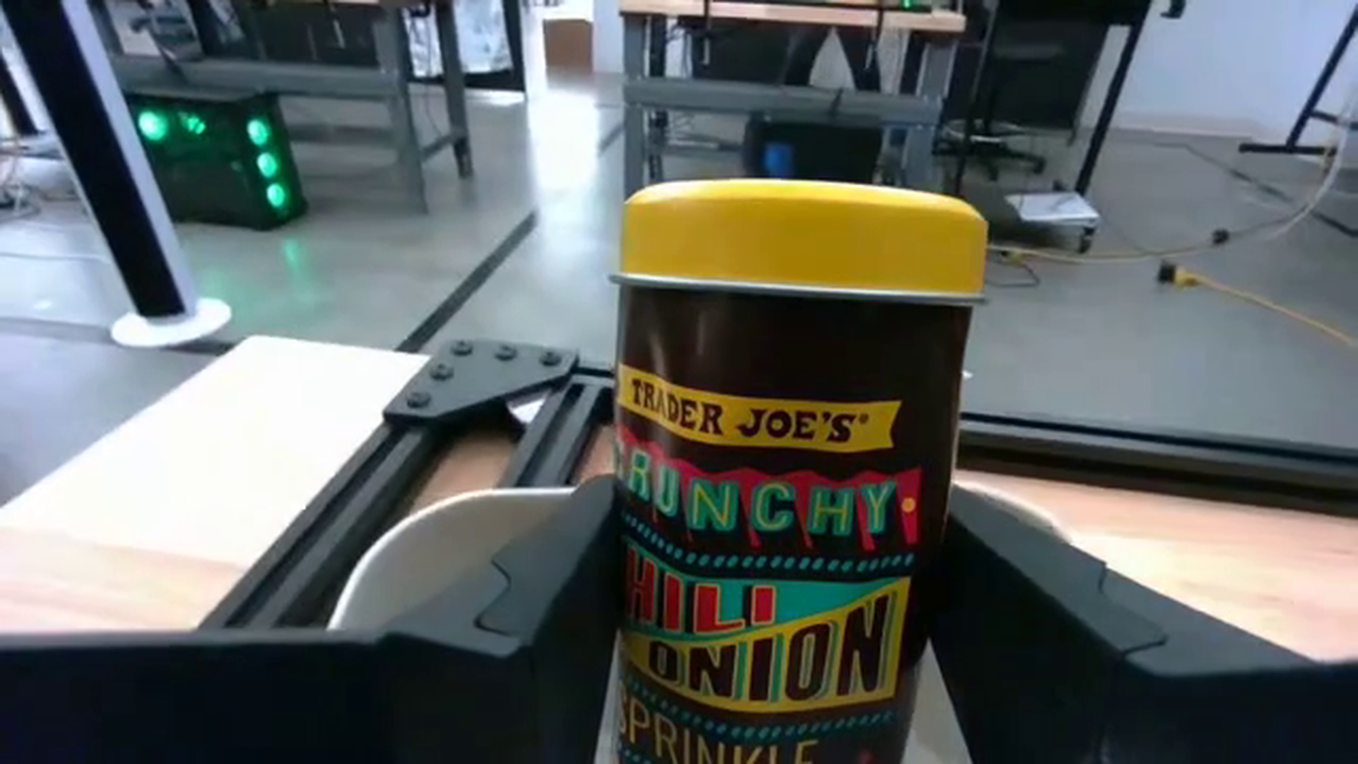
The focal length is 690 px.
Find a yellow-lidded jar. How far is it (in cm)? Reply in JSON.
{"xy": [801, 459], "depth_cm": 7.5}
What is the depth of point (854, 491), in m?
0.08
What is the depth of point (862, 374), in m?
0.07
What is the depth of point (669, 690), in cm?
8.3
